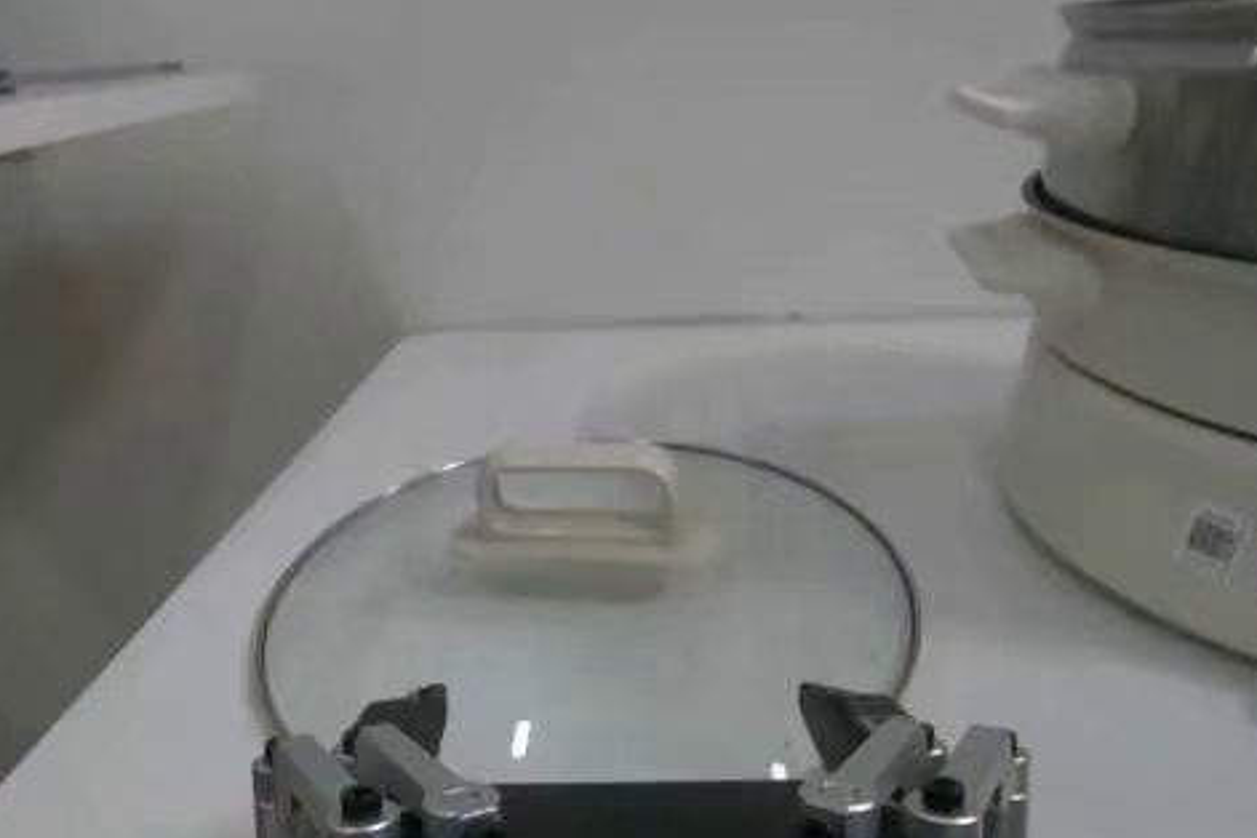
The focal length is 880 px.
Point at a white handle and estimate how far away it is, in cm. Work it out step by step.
Pixel: (1066, 108)
Opposite edges: (953, 94), (1133, 119)
Size in the image = √((1133 - 953)² + (119 - 94)²) = 182 px
Physical size ≈ 6.8 cm
Distance = focal length · physical size / size in the image = 880 · 6.8 / 182 = 32.9 cm
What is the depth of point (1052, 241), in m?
0.34
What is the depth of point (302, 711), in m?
0.34
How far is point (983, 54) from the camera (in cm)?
59.3
